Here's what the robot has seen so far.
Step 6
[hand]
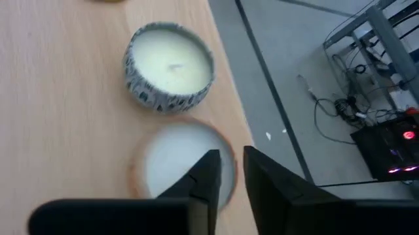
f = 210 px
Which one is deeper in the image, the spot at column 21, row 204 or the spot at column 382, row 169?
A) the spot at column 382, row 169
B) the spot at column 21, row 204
A
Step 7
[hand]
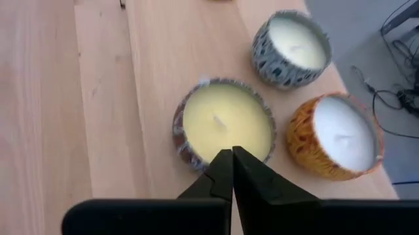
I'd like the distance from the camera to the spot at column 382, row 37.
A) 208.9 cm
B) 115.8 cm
A
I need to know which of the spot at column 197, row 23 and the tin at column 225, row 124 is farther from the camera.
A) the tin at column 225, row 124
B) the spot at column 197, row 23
B
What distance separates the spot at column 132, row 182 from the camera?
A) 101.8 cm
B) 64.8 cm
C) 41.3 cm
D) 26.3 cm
D
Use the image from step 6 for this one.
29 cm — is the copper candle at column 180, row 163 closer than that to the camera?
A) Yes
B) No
A
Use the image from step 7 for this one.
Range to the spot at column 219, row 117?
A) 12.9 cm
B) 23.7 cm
A
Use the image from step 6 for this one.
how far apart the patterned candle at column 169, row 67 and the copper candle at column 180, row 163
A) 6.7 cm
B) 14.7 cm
A
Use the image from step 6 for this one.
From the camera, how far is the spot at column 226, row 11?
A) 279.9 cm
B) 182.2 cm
B
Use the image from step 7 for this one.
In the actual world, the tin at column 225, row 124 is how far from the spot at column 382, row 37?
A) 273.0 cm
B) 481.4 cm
A
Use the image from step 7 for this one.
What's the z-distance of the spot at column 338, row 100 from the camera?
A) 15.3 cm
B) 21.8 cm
A
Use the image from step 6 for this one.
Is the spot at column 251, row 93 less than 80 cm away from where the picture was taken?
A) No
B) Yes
A
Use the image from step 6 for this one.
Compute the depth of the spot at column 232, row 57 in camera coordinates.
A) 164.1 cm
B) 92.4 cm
A
